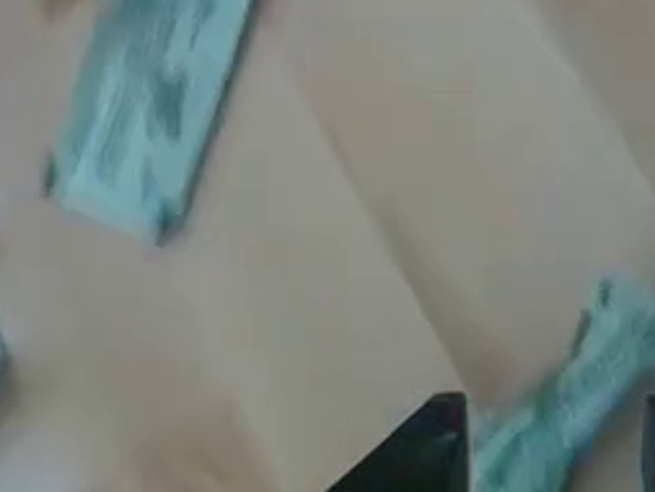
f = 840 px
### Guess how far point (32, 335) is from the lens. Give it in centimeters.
19.2cm

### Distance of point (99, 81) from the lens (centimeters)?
18.9cm

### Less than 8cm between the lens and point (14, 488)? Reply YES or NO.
NO

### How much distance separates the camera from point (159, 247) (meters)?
0.179m

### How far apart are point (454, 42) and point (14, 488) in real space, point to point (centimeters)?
13.1cm

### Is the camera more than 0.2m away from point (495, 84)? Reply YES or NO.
NO

